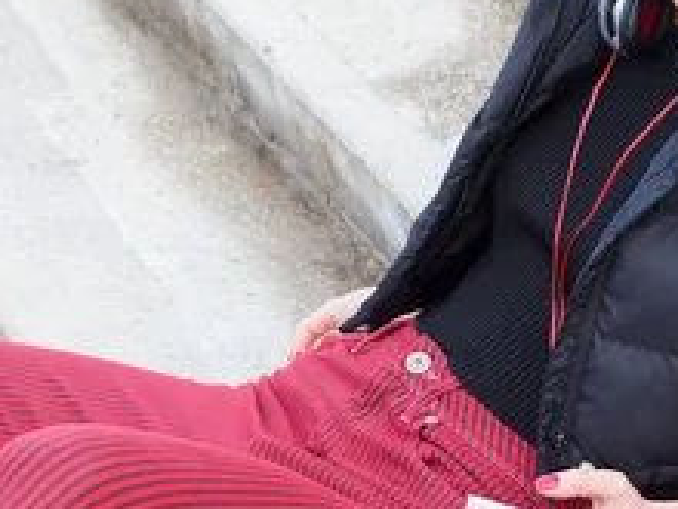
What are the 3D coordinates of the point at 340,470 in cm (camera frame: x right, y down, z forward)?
(0, 23, 226)

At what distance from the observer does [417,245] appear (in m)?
2.46

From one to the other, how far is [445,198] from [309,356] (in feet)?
0.78

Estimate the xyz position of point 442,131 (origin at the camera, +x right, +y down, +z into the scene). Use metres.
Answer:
(0.15, -0.18, 3.14)

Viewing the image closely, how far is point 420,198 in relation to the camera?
117 inches

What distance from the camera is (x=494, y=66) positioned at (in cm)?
331

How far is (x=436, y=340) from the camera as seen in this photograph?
2404mm

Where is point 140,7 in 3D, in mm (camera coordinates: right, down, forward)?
(-362, -449, 3927)

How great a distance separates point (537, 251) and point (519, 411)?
0.63ft

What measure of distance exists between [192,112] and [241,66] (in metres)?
0.15

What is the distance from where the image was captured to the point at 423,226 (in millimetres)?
2446

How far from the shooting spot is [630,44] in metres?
2.28

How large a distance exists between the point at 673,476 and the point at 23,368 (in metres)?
0.72

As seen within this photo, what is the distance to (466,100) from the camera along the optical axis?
10.6ft

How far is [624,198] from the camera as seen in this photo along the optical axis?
226cm

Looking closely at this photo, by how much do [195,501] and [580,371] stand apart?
42cm

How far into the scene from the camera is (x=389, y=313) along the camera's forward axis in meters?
2.53

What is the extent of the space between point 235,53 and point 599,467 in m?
1.52
